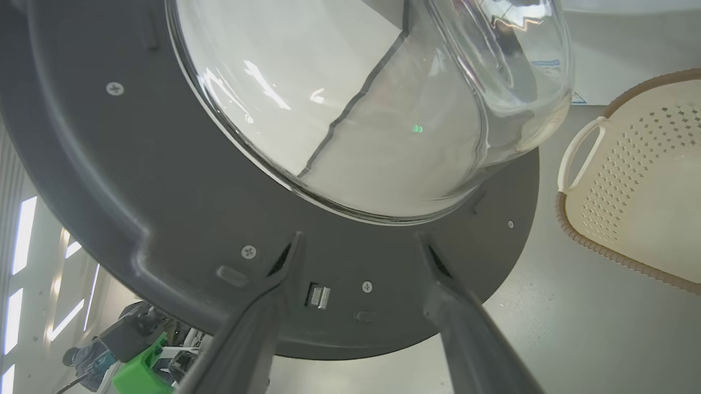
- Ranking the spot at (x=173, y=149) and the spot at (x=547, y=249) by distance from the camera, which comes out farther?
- the spot at (x=547, y=249)
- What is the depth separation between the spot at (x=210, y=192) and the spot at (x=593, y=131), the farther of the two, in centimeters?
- 23.8 cm
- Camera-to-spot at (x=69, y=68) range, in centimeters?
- 12.7 cm
